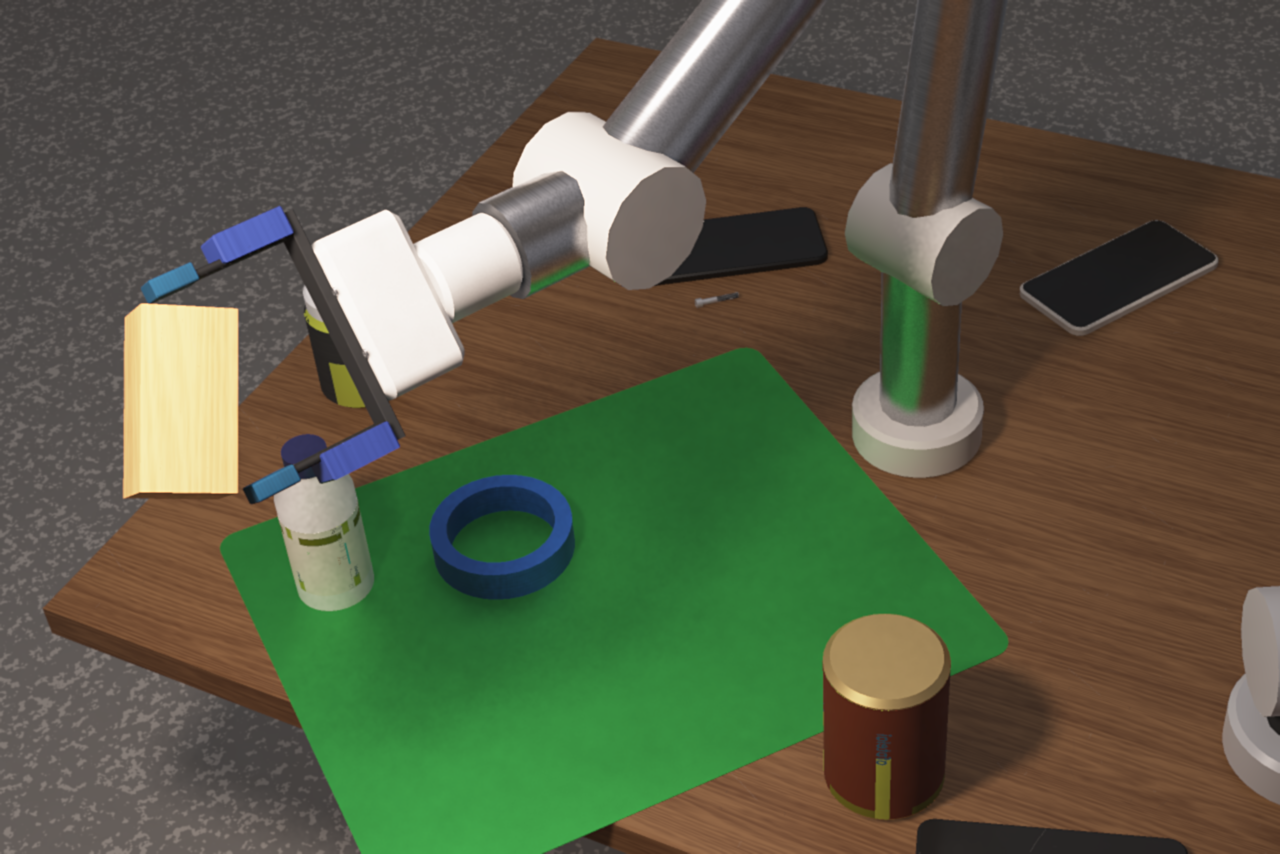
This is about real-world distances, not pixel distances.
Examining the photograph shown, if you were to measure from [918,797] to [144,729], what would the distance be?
115.2 cm

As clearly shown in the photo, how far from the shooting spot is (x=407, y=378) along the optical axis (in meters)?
0.989

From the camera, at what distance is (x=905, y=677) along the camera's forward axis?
1.134 meters

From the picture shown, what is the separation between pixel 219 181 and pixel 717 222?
1.407 metres

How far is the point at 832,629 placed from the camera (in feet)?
4.308

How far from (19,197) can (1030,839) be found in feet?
6.995

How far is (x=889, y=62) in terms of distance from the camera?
2.995 m

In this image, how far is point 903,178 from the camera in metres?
1.286

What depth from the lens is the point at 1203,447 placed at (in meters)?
1.421

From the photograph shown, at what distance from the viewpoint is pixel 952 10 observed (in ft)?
3.972

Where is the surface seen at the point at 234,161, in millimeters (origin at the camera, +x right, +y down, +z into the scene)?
(-597, -391, 2911)

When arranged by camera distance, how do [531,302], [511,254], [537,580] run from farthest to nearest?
[531,302] > [537,580] > [511,254]

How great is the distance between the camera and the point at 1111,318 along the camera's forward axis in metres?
1.529

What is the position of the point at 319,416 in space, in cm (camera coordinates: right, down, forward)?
(-24.5, -0.8, 151.3)

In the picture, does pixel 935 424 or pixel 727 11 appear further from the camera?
pixel 935 424

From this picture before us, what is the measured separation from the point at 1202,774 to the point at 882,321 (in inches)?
14.76

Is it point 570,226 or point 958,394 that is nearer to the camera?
point 570,226
